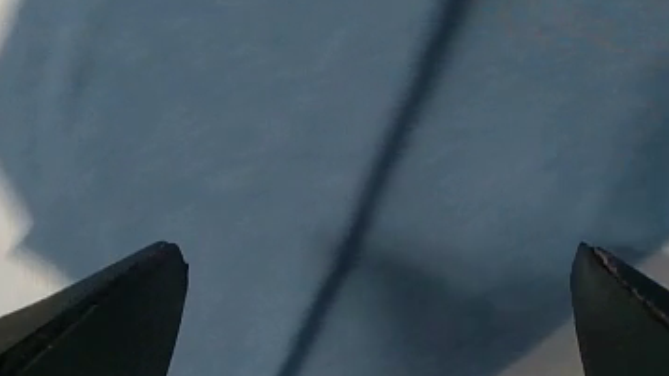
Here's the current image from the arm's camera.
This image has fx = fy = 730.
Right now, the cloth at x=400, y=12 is 65 mm from the gripper tips.
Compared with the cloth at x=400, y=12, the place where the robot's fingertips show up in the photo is lower.
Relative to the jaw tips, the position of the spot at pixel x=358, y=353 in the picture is lower.
